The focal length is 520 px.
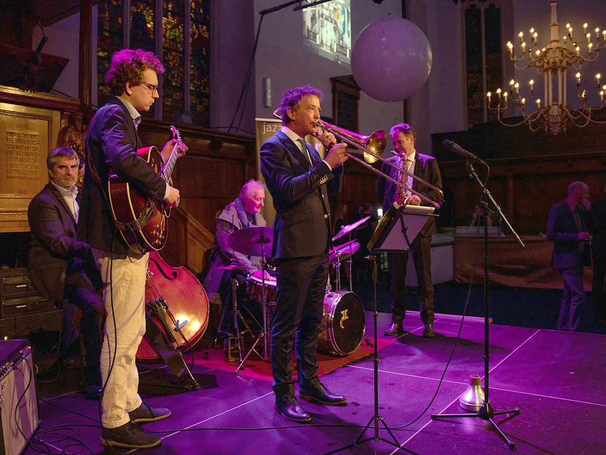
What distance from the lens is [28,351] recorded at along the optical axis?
2733mm

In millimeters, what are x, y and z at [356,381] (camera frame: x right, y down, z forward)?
(364, 1051, 3528)

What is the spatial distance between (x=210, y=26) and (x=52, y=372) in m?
7.58

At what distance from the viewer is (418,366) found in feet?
12.6

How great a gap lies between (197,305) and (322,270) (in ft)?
4.11

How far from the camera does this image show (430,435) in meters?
2.61

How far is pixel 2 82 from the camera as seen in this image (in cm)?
495

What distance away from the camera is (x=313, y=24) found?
34.5 feet

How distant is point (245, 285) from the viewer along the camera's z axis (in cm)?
440

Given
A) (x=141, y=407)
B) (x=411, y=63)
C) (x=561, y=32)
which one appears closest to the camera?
(x=141, y=407)

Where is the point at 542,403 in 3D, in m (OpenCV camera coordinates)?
(1.42, 1.04, 3.04)

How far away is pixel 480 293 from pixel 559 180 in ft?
18.4

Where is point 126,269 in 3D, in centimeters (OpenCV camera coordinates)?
(-83, 19, 244)

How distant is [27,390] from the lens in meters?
2.59

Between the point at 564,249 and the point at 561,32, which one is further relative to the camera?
the point at 561,32

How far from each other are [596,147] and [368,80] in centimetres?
860

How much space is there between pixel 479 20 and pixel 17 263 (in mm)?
14799

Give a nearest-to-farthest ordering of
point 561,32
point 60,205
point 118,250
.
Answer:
1. point 118,250
2. point 60,205
3. point 561,32

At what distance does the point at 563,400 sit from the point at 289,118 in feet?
7.68

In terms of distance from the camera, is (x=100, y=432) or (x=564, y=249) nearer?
(x=100, y=432)

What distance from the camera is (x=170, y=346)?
10.7 ft

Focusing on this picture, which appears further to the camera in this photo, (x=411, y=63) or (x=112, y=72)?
(x=411, y=63)

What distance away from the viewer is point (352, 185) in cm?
1196
